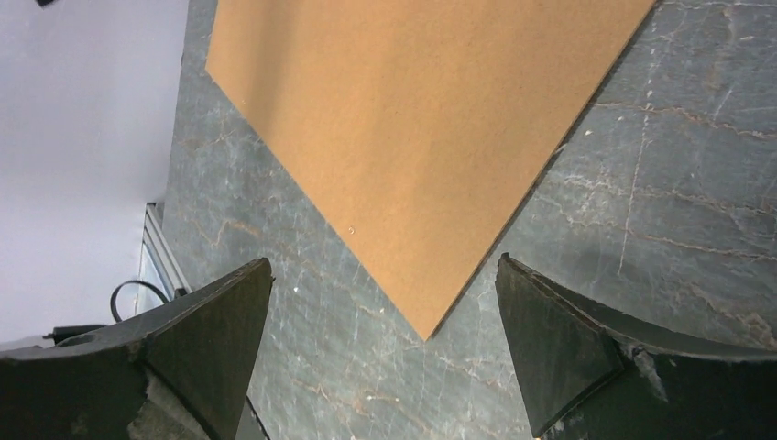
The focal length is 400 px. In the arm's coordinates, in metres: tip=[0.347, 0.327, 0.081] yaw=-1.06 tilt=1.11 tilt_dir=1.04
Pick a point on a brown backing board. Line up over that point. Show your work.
Brown backing board: pixel (411, 100)
Going straight down, the gripper lands at: (481, 254)
Gap right in the image ~ -0.043 m
Gap up in the image ~ 0.085 m
Image right, in the arm's axes = (cos(yaw), sin(yaw)) = (cos(-1.06), sin(-1.06)) = (0.489, -0.872)
Image up, in the arm's axes = (-sin(yaw), cos(yaw)) = (0.872, 0.489)
Move = gap right * image right + gap up * image up = -0.043 * (0.489, -0.872) + 0.085 * (0.872, 0.489) = (0.053, 0.079) m
Goal = tip + move = (0.347, 0.327) + (0.053, 0.079) = (0.400, 0.406) m
Distance to move = sqrt(0.053**2 + 0.079**2) = 0.095 m
Lined up before moving (within 0.02 m)? 0.095 >= 0.02, so no
